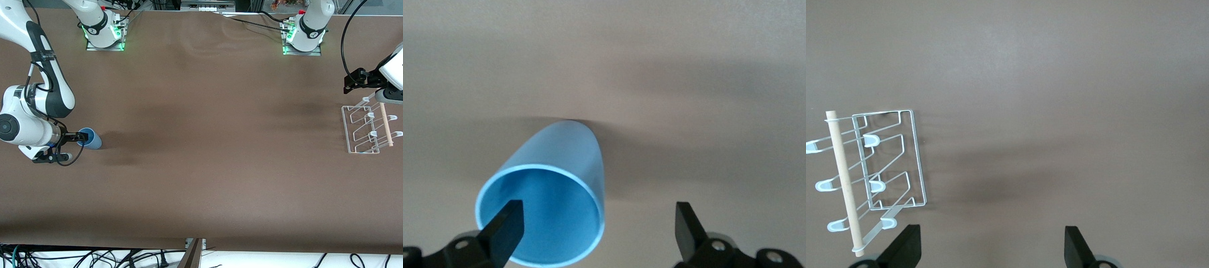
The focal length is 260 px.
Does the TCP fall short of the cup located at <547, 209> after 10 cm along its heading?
No
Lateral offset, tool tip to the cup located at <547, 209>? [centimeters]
left by 4.7
